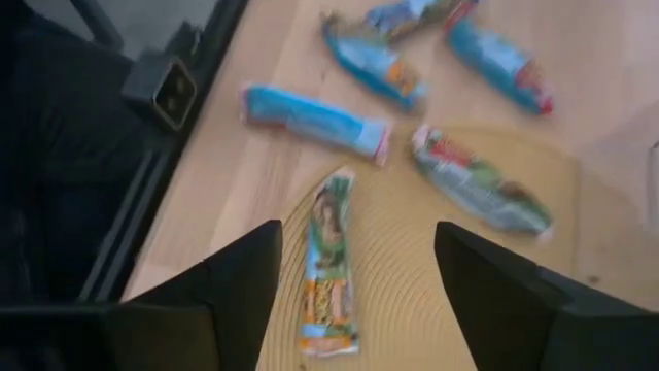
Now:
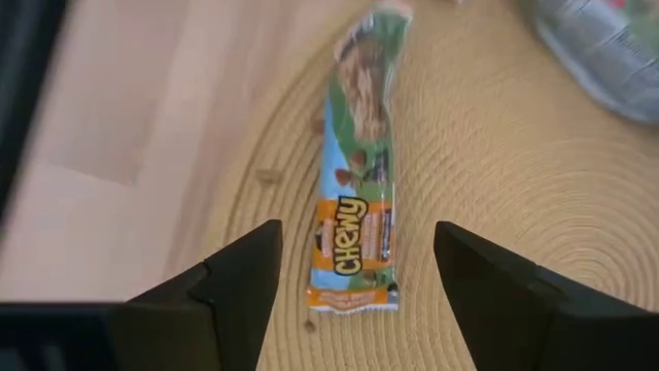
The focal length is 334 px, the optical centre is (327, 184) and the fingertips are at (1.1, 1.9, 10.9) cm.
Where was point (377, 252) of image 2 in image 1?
[341, 312]
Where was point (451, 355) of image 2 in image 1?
out of view
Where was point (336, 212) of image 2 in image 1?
[315, 288]
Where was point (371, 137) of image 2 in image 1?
[332, 242]
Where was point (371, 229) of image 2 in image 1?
[336, 297]
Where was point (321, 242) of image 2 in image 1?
[307, 306]
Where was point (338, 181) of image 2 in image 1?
[315, 268]
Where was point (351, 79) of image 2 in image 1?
[320, 212]
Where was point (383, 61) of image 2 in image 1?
[337, 203]
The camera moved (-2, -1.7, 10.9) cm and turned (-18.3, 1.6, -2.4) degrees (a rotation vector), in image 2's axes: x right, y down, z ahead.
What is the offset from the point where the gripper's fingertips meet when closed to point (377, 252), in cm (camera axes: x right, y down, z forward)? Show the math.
In image 1: (341, 312)
Lens distortion: small
With the camera's turn undone = (341, 312) rotated by (18.3, -1.6, 2.4) degrees = (328, 200)
Disparity in y = 200 − 252 = -52 px
Pixels from centre = 200 − 184 = 16 px
Depth = (focal length × move down − pixels from centre × move ahead) ÷ disparity = (334 × (-1.7) − 16 × 10.9) ÷ (-52) = (-567.8 − 174.4) ÷ (-52) = -742.2 ÷ (-52) = 14.3 cm
Right of the camera = (x − centre x) × depth ÷ focal length = (377 − 327) × 14.3 ÷ 334 = 2.1 cm
Down from the camera = (y − centre y) × depth ÷ focal length = (252 − 184) × 14.3 ÷ 334 = 2.9 cm
From the fingertips = (right, down, depth) − fingertips = (2.1, 2.9, 14.3) − (1.1, 1.9, 10.9) = (1.0, 1.0, 3.4) cm
If I closed now, would that point be between the fingertips? no
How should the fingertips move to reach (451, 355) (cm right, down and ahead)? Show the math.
In image 1: out of view, so can't triangulate
Estimated depth ≈ 15.6 cm
Right of the camera = (x − centre x) × depth ÷ focal length = (451 − 327) × 15.6 ÷ 334 = 5.8 cm
Down from the camera = (y − centre y) × depth ÷ focal length = (355 − 184) × 15.6 ÷ 334 = 8.0 cm
From the fingertips = (right, down, depth) − fingertips = (5.8, 8.0, 15.6) − (1.1, 1.9, 10.9) = (4.7, 6.1, 4.7) cm
If I closed now, would that point be between the fingertips? no
